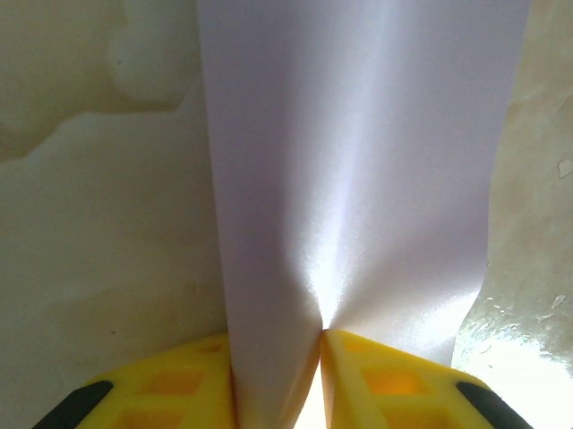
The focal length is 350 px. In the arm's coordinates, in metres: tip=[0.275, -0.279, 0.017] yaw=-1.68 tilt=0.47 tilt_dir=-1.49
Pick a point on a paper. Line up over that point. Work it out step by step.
Paper: pixel (354, 112)
Where the gripper would land: (283, 345)
Error right in the image ≈ 0.018 m
Error up in the image ≈ 0.059 m
Image right, in the arm's axes = (cos(yaw), sin(yaw)) = (cos(-1.68), sin(-1.68)) = (-0.109, -0.994)
Image up, in the arm's axes = (-sin(yaw), cos(yaw)) = (0.994, -0.109)
Move = error right * image right + error up * image up = 0.018 * (-0.109, -0.994) + 0.059 * (0.994, -0.109) = (0.057, -0.024) m
New position = tip + move = (0.275, -0.279) + (0.057, -0.024) = (0.332, -0.303) m
Distance to move = sqrt(0.057^2 + (-0.024)^2) = 0.062 m
Lined up already (within 0.02 m)? 0.062 >= 0.02, so no
